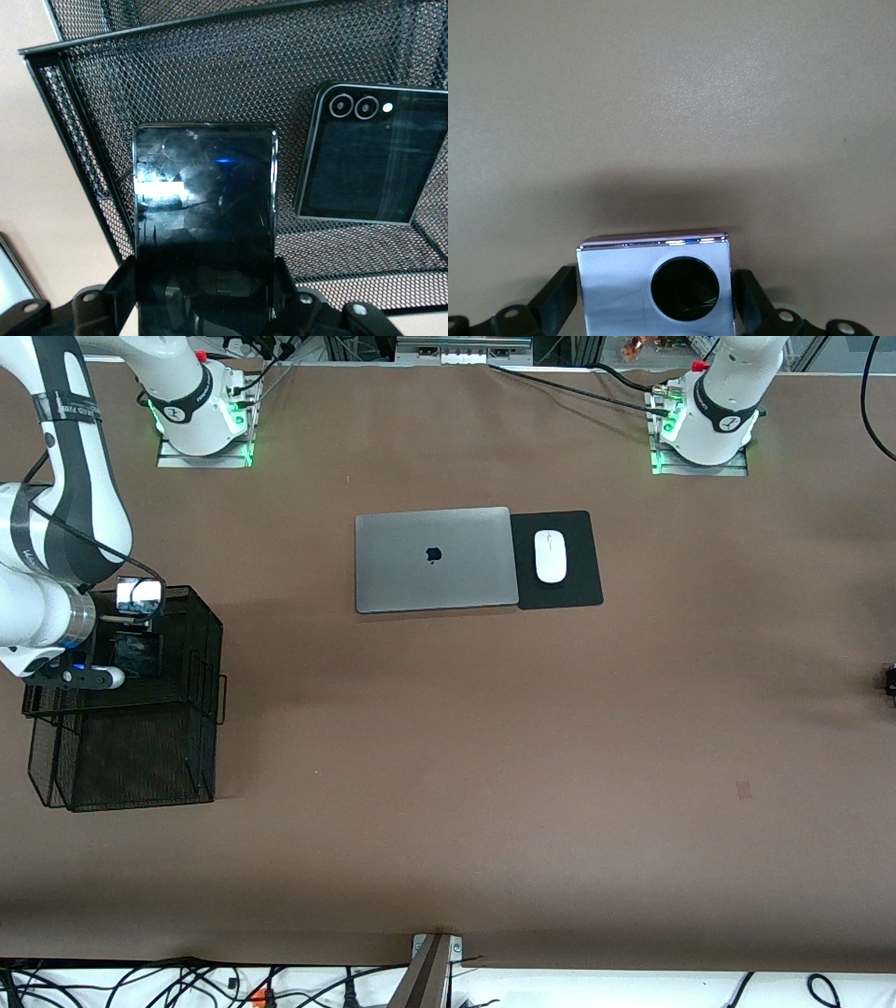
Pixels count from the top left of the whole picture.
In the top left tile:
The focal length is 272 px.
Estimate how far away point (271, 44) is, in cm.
16.0
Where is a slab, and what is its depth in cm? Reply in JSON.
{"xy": [203, 210], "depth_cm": 13.0}
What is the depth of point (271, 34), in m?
0.15
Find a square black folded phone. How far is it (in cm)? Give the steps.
Location: (375, 157)
Endpoints: (306, 147), (434, 161)
Size in pixels = sqrt((434 - 306)^2 + (161 - 147)^2) = 129 px
Real size: about 7.0 cm
Distance = focal length * real size / size in pixels = 272 * 7.0 / 129 = 14.8 cm
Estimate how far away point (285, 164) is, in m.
0.21
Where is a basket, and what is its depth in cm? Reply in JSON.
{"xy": [210, 69], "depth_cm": 17.8}
